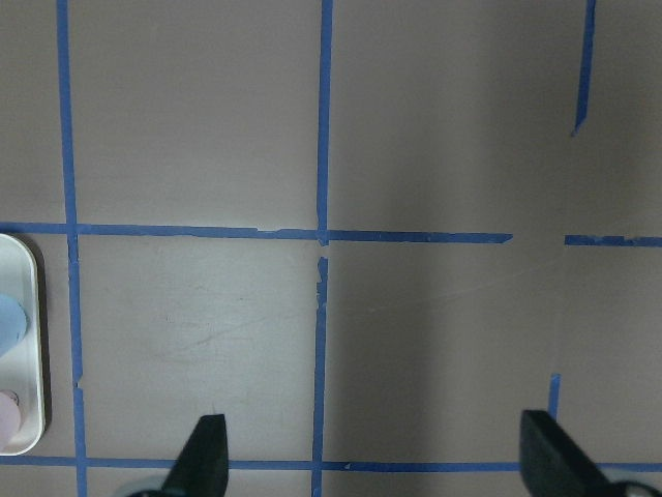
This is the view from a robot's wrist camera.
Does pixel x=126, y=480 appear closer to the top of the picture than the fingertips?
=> no
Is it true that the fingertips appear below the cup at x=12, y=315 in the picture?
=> yes
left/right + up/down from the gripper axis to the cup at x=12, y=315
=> 316 mm to the left; 36 mm down
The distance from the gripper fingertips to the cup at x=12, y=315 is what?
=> ~426 mm
